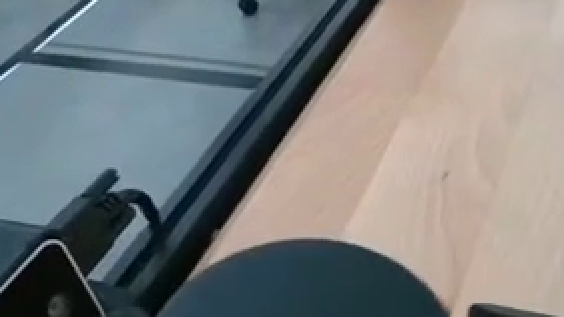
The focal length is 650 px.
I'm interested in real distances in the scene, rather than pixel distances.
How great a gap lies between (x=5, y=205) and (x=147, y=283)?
145.5 cm

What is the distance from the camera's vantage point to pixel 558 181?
0.830 feet

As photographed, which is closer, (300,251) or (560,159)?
(300,251)

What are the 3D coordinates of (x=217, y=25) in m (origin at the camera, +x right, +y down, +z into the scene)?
(-0.204, -0.415, 2.100)

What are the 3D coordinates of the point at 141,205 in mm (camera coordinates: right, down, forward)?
(-55, 19, 252)

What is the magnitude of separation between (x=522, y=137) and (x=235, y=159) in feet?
0.40

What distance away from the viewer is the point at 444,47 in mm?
340

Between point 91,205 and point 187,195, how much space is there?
62 mm

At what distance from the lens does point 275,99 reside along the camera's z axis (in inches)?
12.62

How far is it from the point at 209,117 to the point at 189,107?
81 mm

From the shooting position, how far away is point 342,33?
14.43 inches

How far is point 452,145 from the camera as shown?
0.915 feet

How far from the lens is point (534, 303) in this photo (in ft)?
0.69

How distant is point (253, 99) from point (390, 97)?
6.6 centimetres

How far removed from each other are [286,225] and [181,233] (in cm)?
4.1

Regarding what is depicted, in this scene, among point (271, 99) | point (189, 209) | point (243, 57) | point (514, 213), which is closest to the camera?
point (514, 213)

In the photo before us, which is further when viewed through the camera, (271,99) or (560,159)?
(271,99)

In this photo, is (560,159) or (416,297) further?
(560,159)

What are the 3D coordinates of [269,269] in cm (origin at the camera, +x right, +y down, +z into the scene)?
(-0.2, 1.8, 10.1)

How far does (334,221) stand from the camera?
9.97 inches

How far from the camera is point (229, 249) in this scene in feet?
0.82

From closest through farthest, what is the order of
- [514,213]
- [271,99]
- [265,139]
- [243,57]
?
1. [514,213]
2. [265,139]
3. [271,99]
4. [243,57]

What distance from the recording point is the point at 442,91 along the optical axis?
31.0 centimetres
